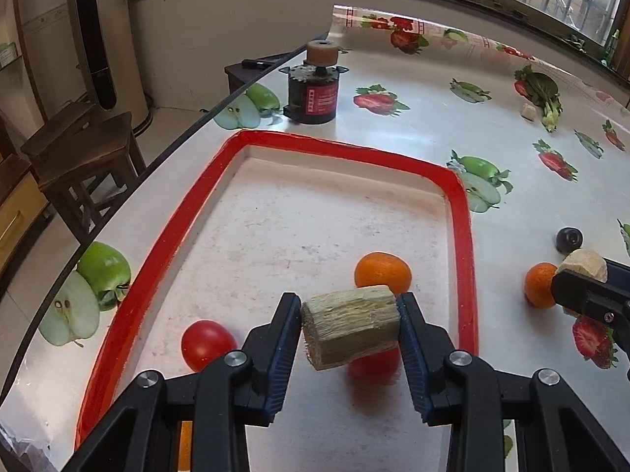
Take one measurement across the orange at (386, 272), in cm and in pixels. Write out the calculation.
Actual size ≈ 3.5 cm
Edges: (356, 266), (411, 277)
Apparent size = √((411 - 356)² + (277 - 266)²) = 56 px
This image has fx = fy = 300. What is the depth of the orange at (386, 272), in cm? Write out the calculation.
Distance from the camera = focal length × actual size / apparent size = 300 × 3.5 / 56 = 18.8 cm
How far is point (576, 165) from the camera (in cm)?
35.9
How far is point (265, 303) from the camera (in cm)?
18.5
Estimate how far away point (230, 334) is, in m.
0.153
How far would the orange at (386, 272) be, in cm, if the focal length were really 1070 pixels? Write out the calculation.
Distance from the camera = focal length × actual size / apparent size = 1070 × 3.5 / 56 = 66.9 cm
